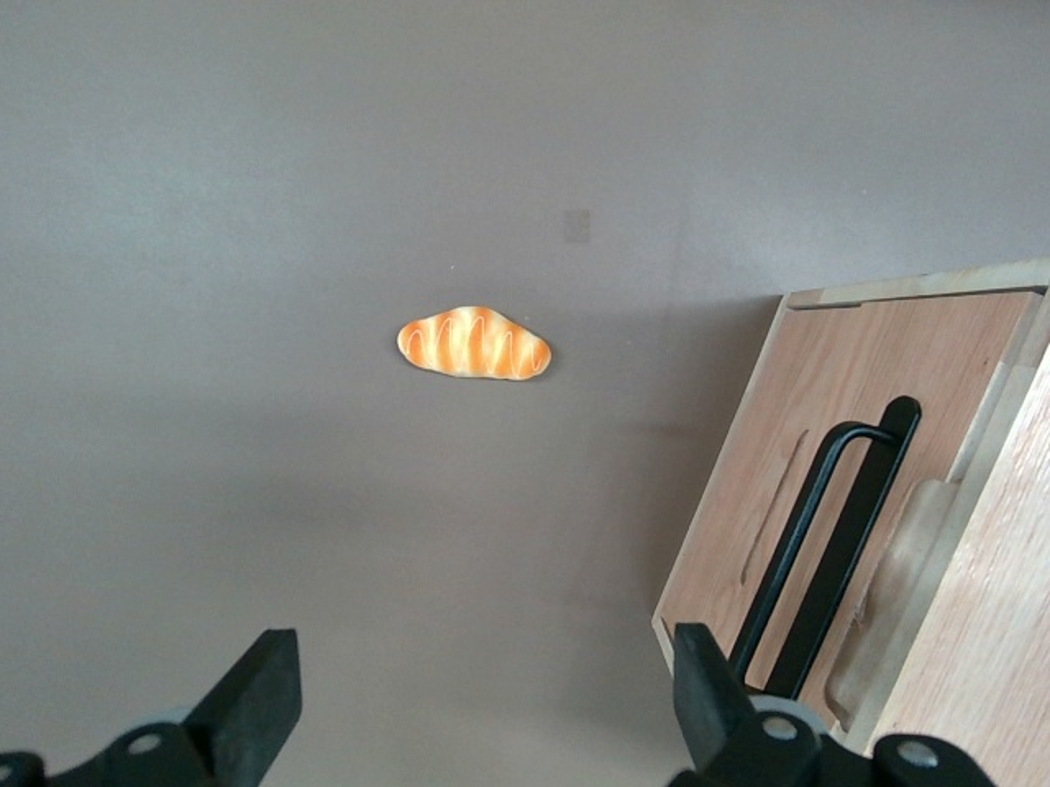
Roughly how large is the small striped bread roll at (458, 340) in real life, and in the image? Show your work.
Actual span ≈ 13.2 cm
Opposite edges: (399, 336), (548, 347)
Apparent span = √((548 − 399)² + (347 − 336)²) = 149 px
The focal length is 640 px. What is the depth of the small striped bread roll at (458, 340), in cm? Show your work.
Distance from the camera = focal length × actual span / apparent span = 640 × 13.2 / 149 = 56.7 cm
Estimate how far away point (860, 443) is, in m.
0.36
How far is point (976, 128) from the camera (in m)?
0.57
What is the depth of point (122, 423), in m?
0.60
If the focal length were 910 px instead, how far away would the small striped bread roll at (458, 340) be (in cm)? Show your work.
Distance from the camera = focal length × actual span / apparent span = 910 × 13.2 / 149 = 80.6 cm
